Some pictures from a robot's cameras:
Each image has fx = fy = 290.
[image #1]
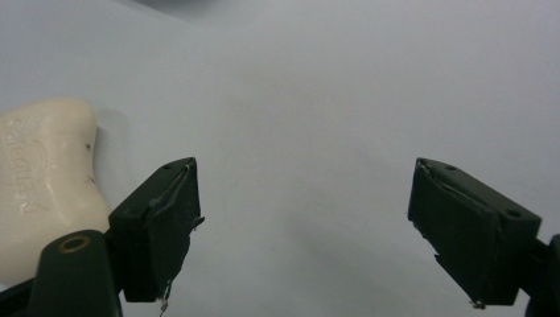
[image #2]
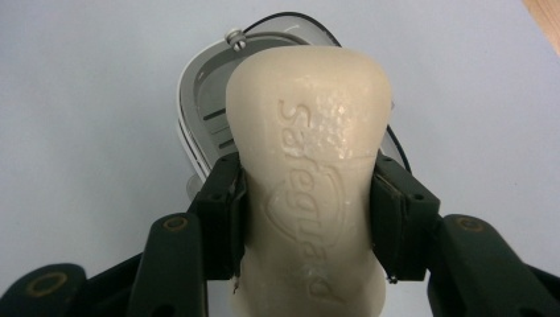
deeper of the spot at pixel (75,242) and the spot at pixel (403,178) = The spot at pixel (75,242).
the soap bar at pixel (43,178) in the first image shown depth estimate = 126 millimetres.
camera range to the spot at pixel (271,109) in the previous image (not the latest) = 185 millimetres.
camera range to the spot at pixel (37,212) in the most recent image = 174 millimetres.
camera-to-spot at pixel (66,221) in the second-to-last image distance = 120 millimetres.
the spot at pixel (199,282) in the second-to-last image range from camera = 139 millimetres.
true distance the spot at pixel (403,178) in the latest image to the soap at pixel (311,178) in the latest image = 27 millimetres.
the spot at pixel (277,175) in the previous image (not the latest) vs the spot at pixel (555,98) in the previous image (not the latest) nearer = The spot at pixel (277,175) in the previous image (not the latest).
